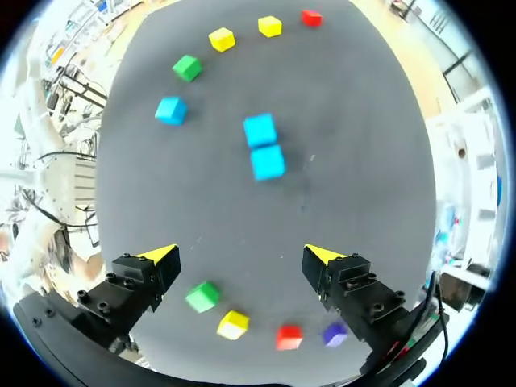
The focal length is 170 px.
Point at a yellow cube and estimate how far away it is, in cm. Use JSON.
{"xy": [234, 326], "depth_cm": 17.4}
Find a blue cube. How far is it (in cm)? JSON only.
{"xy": [268, 160], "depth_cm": 17.9}
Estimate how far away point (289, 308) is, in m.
0.197
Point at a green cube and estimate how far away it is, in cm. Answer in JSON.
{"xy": [189, 68], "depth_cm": 19.9}
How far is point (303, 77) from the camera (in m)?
0.207
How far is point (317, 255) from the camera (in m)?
0.081
